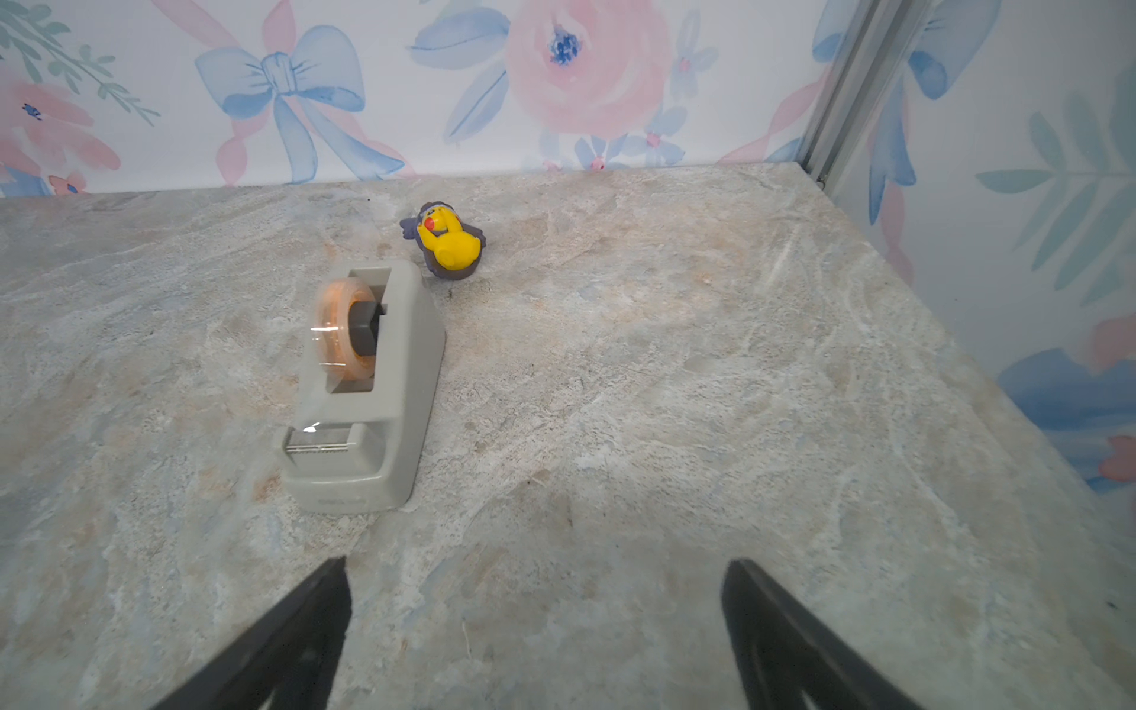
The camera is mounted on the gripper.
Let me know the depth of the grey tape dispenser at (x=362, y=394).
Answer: About 7.2in.
